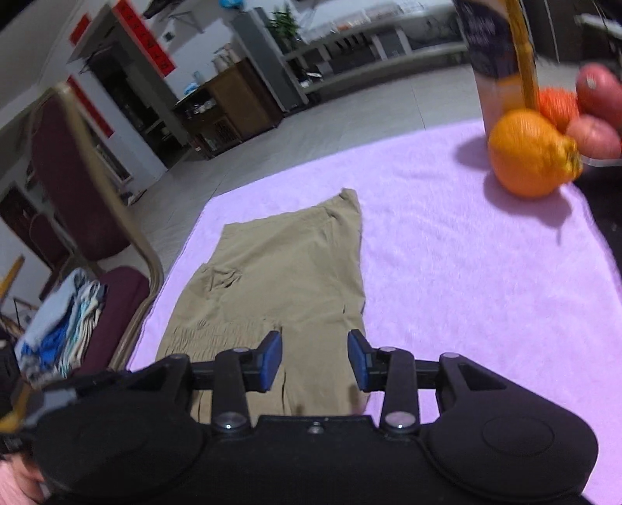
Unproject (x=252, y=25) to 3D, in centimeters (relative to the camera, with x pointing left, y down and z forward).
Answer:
(47.5, -180.9, 152.4)

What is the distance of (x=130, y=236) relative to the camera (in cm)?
48.8

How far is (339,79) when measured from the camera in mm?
1772

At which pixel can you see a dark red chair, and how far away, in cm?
[77, 175], 42.3 cm

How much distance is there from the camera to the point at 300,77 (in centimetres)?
188.2

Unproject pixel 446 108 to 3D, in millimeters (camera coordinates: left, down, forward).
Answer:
(-670, -834, 1215)

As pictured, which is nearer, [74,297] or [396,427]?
[396,427]

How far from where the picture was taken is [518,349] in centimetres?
17.8

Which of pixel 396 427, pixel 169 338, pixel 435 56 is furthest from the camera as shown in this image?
pixel 435 56

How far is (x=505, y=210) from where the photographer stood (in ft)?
0.847

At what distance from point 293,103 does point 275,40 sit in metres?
0.572

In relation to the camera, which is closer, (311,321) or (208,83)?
(311,321)

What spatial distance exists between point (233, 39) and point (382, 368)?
103.23 inches

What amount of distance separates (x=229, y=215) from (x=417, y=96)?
59.60 inches

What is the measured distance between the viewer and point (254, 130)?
2.115 meters

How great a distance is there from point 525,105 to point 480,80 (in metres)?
0.064

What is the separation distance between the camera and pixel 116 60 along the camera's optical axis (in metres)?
2.407

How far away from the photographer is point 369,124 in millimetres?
1415
